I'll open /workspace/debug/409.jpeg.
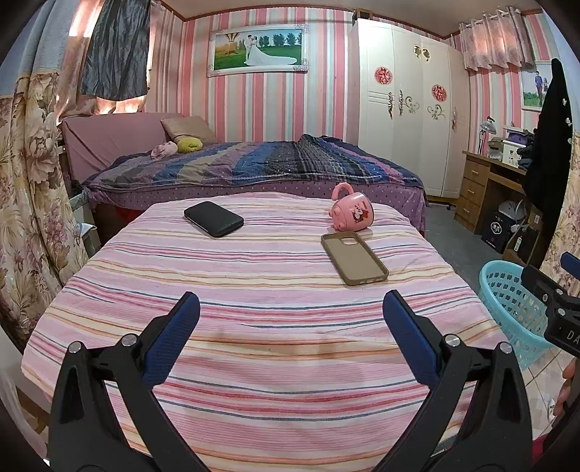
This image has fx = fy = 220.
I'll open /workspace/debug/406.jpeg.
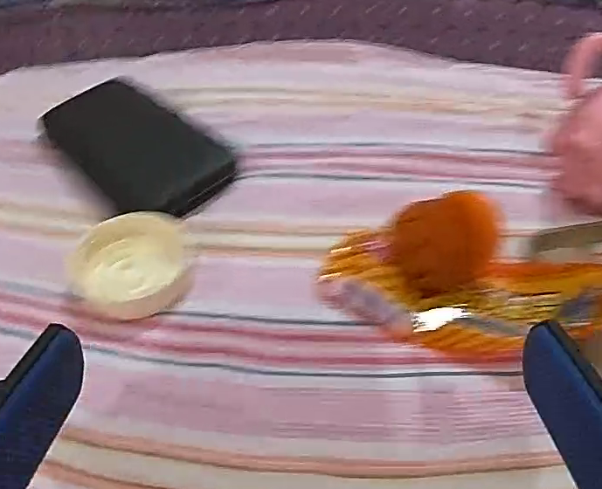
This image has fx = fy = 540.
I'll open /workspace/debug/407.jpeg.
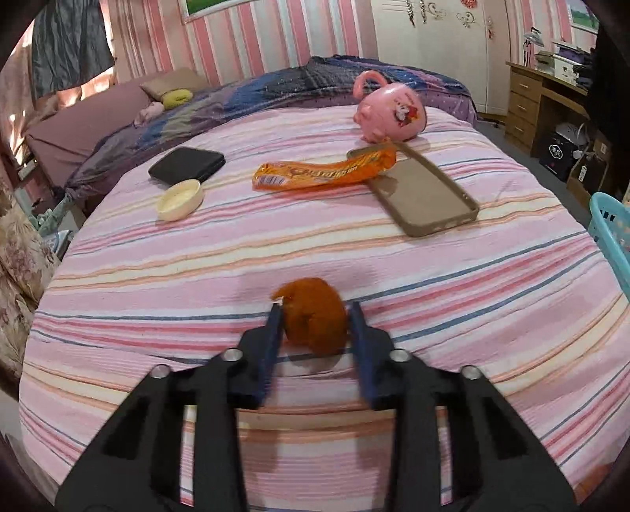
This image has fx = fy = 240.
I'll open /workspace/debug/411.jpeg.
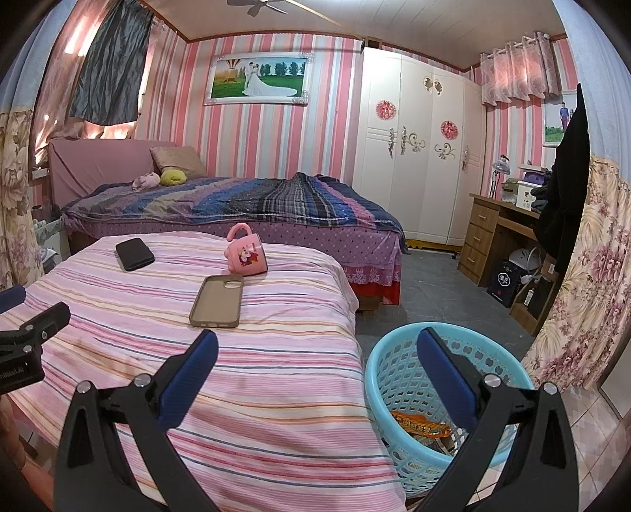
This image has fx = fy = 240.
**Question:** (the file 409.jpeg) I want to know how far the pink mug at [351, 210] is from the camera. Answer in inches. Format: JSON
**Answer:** {"answer_in": 16.9}

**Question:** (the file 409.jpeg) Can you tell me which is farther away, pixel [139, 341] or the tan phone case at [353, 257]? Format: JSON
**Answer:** {"answer": "tan phone case at [353, 257]"}

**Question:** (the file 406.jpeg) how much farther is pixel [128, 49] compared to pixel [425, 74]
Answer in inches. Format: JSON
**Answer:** {"answer_in": 18.3}

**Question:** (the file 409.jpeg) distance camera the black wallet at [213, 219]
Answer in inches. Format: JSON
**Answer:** {"answer_in": 18.7}

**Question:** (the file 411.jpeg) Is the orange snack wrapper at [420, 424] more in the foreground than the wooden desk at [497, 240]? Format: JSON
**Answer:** {"answer": true}

